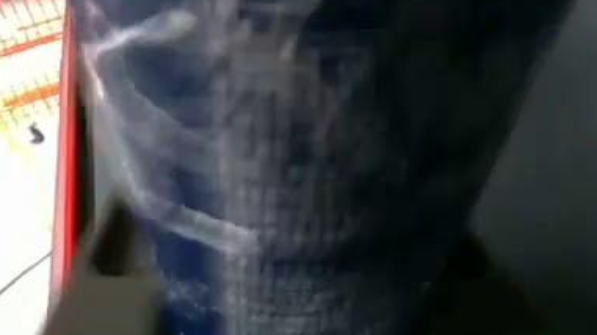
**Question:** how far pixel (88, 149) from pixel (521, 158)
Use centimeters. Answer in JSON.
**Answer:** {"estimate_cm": 19.4}

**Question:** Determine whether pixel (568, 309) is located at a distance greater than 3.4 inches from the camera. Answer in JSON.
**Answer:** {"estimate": true}

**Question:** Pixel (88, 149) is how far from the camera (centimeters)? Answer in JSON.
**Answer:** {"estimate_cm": 23.9}

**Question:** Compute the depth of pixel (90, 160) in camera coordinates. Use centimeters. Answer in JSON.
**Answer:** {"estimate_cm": 23.5}

